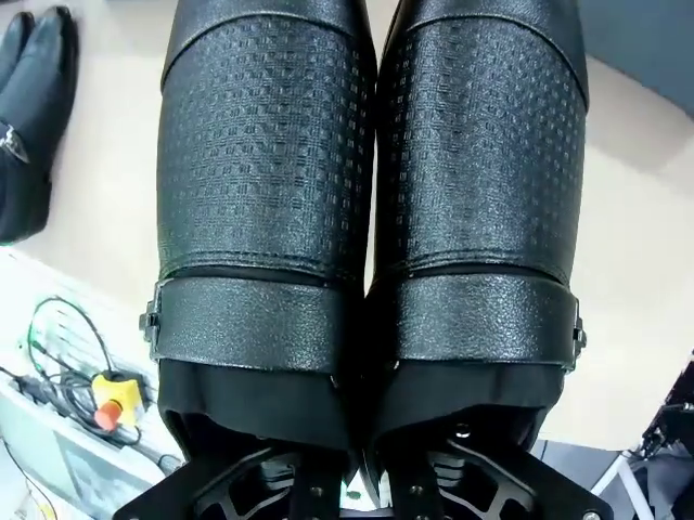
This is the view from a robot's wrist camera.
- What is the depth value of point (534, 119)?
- Close to 0.093 m.
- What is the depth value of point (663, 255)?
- Close to 0.278 m.
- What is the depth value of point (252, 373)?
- Close to 0.092 m.
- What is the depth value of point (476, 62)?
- Close to 0.092 m.
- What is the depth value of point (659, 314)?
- Close to 0.292 m.
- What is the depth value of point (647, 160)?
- Close to 0.260 m.
